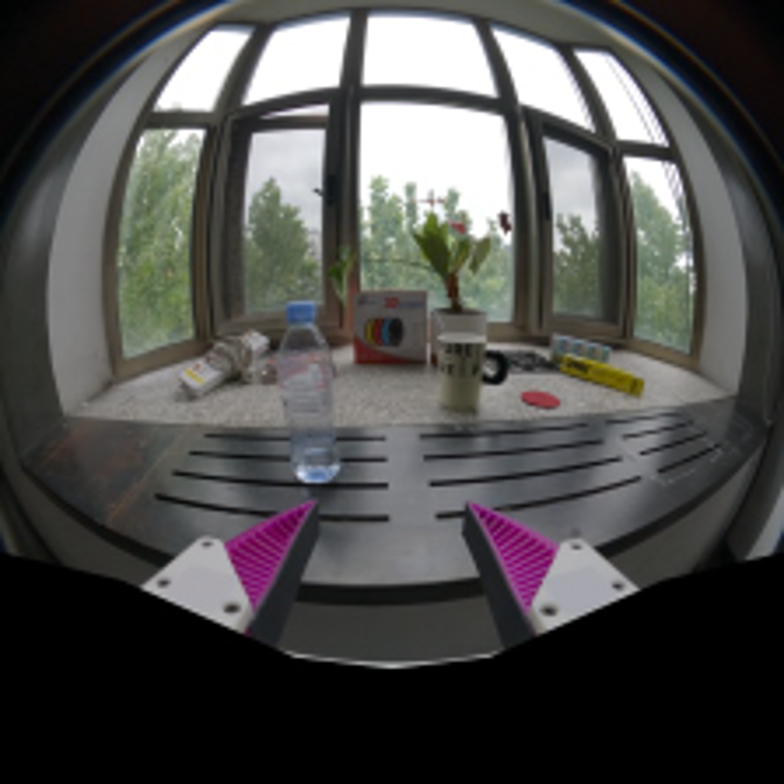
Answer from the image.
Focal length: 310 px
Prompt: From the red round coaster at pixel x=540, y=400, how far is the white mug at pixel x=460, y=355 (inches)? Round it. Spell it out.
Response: Nine inches.

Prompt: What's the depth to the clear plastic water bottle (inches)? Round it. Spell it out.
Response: Twelve inches.

